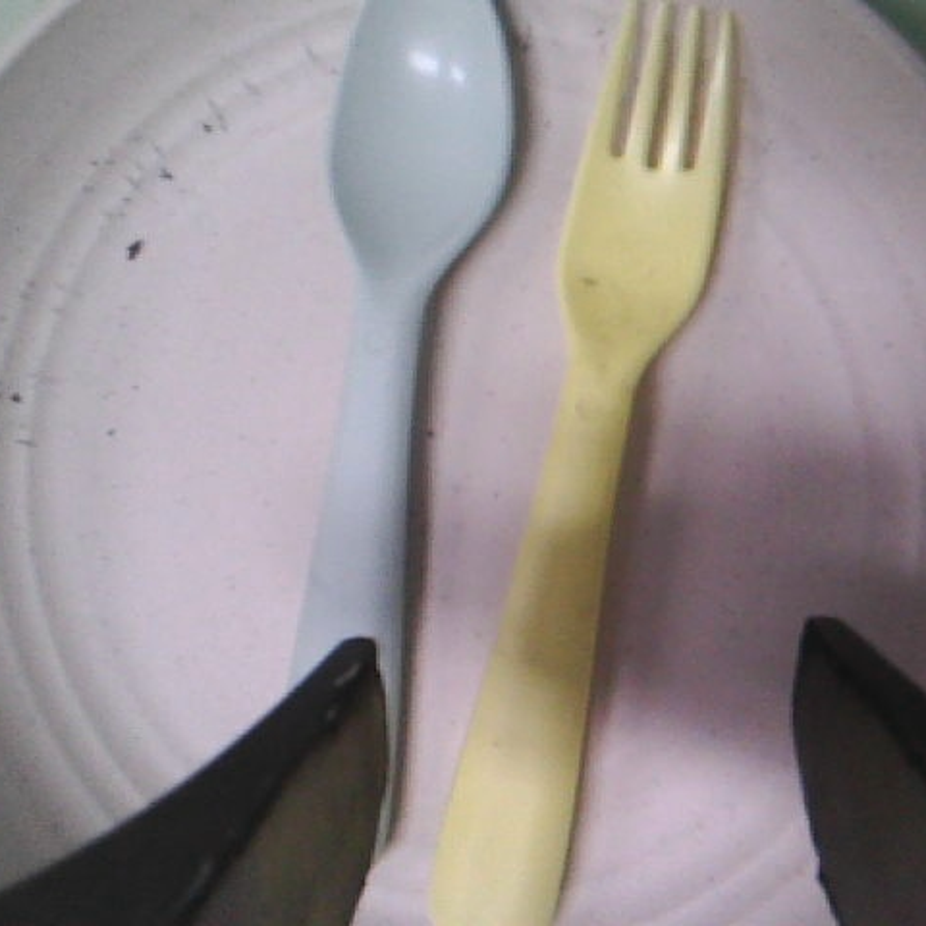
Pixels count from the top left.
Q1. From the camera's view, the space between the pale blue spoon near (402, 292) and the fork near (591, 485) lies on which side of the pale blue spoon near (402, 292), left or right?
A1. right

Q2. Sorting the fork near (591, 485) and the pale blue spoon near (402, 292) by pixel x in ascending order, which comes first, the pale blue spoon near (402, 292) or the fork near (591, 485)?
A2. the pale blue spoon

